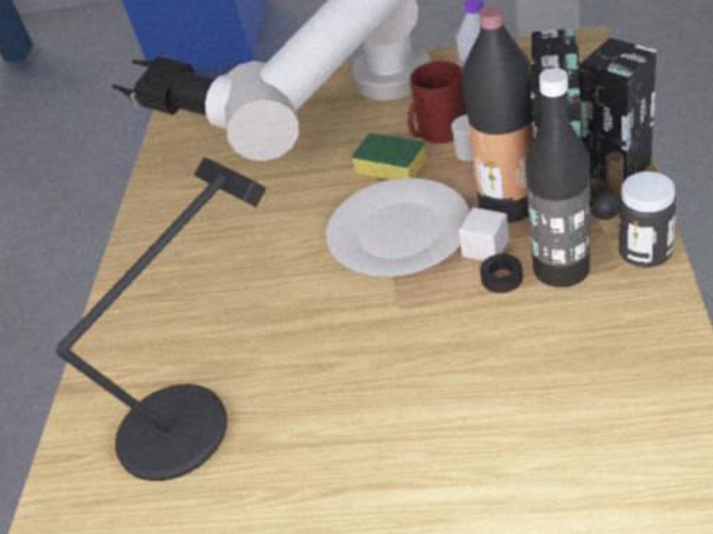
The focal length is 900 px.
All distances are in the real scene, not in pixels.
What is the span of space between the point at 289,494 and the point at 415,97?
26.36 inches

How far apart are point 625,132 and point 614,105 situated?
0.139 feet

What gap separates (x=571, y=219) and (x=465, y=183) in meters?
0.29

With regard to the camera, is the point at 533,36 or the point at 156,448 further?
the point at 533,36

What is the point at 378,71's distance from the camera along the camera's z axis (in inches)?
61.29

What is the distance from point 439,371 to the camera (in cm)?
111.1

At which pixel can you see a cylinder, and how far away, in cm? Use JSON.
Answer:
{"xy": [614, 172], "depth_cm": 124.1}

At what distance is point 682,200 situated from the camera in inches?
102.02

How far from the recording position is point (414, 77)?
142.7 centimetres

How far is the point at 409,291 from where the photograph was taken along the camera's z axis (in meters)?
1.22

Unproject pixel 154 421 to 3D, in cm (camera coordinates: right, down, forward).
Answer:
(-23.7, 18.1, 107.6)

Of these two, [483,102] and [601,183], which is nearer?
[483,102]

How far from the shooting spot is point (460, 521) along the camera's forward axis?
3.149 feet

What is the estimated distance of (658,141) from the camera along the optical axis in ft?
9.20

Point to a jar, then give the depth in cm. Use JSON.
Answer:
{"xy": [646, 219], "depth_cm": 110.5}

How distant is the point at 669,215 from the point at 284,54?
62.6cm

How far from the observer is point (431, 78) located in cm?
145.3

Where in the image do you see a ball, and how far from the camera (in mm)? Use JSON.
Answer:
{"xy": [604, 205], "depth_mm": 1218}

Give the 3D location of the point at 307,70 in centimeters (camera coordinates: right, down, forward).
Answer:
(-7.4, -30.0, 137.5)
